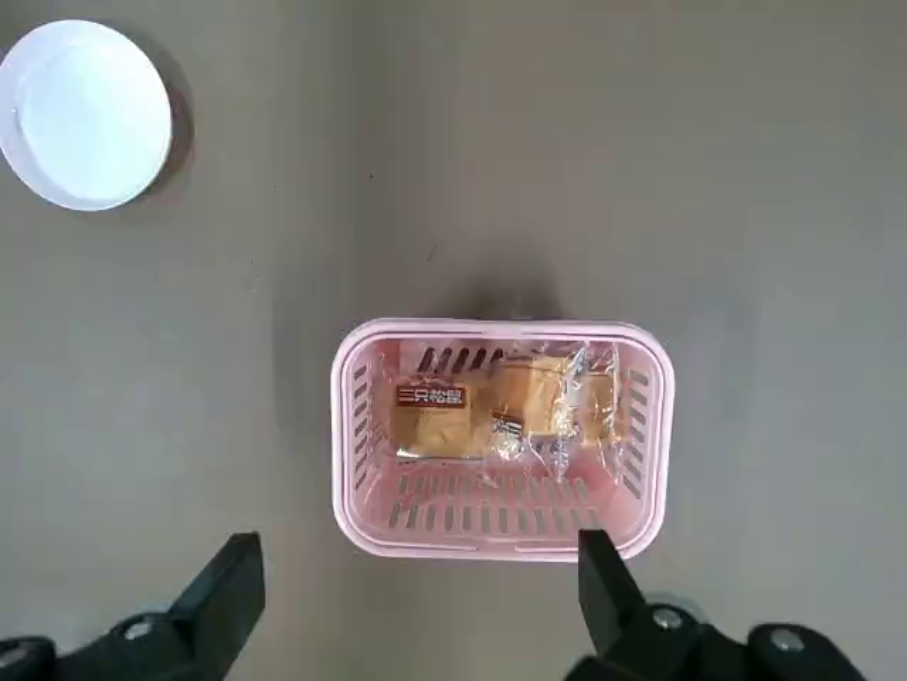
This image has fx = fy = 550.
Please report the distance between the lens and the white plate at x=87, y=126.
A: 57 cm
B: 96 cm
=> A
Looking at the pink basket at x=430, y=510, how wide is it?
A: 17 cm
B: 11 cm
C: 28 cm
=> C
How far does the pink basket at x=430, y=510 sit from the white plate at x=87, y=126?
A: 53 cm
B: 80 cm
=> A
